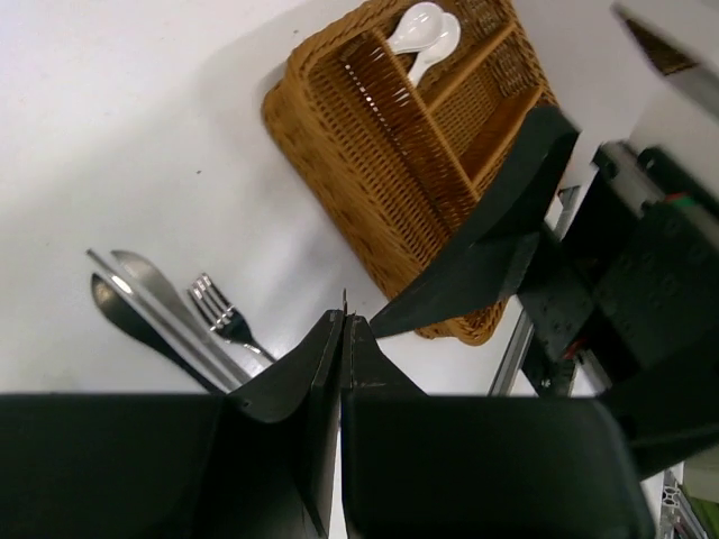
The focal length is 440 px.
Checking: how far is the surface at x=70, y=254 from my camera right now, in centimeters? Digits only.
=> 25.1
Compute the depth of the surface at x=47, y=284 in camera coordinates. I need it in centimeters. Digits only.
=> 24.2
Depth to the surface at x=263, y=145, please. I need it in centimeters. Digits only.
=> 34.8
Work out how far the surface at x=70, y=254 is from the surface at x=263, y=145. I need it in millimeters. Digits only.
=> 160
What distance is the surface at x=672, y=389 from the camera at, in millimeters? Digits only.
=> 118
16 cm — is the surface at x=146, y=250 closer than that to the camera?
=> No
